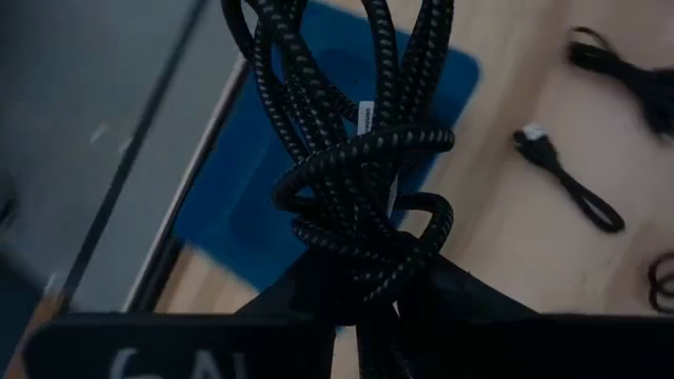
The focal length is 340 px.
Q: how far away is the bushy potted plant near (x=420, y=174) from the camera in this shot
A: no bushy potted plant in view
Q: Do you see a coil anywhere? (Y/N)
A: Y
